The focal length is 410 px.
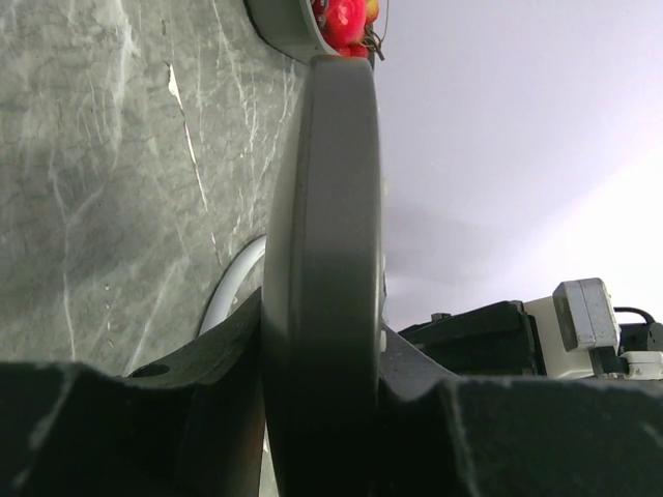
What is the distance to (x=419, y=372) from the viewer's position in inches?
3.05

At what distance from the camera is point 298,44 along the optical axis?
0.375 meters

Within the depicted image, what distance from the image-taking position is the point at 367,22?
1.814ft

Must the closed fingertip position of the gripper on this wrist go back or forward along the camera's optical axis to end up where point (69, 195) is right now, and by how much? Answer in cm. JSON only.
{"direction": "forward", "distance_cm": 3.7}

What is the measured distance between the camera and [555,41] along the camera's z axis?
728 mm

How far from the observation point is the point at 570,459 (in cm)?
3.0

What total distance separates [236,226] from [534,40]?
707mm

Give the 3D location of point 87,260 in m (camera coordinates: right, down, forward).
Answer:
(-0.117, 0.004, 0.194)

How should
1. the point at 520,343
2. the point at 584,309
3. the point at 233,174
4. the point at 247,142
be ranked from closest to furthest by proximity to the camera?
the point at 584,309 → the point at 520,343 → the point at 233,174 → the point at 247,142

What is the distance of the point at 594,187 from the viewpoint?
0.799 meters

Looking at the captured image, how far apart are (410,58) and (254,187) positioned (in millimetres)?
586

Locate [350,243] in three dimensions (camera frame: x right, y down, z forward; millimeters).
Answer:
(3, -1, 61)

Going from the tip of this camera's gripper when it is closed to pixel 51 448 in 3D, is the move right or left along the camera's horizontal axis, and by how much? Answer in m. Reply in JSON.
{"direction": "left", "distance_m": 0.017}

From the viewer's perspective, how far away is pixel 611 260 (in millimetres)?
840

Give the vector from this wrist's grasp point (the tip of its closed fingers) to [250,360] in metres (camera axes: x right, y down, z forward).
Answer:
(-0.012, 0.007, -0.057)

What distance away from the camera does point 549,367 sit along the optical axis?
0.278 meters

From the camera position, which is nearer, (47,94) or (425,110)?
(47,94)

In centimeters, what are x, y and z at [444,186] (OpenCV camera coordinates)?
(24.7, -13.8, 87.1)

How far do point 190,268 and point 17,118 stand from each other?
0.427 ft

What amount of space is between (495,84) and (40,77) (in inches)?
31.04

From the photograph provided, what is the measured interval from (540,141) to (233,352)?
0.862 meters

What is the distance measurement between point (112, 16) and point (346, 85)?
205mm

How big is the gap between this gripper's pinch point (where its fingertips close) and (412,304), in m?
0.884

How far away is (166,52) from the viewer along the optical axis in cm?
25.5

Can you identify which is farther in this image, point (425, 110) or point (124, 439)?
point (425, 110)

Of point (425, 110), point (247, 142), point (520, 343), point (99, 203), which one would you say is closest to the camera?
point (99, 203)

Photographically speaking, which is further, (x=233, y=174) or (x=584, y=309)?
(x=233, y=174)
